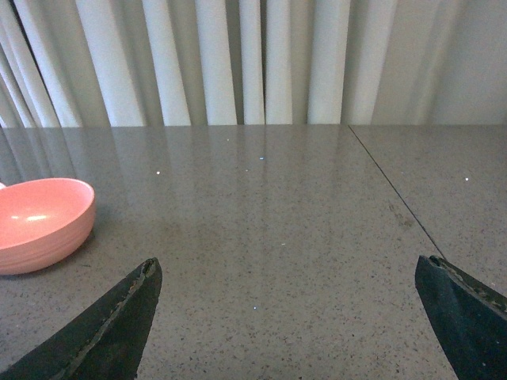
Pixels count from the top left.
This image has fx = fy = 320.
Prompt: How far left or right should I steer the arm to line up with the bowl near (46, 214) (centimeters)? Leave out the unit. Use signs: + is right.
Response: -26

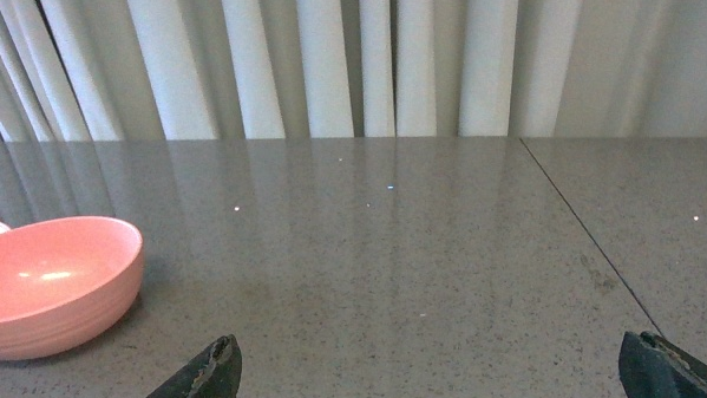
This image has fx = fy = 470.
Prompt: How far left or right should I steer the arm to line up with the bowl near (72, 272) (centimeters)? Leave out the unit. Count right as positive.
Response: -26

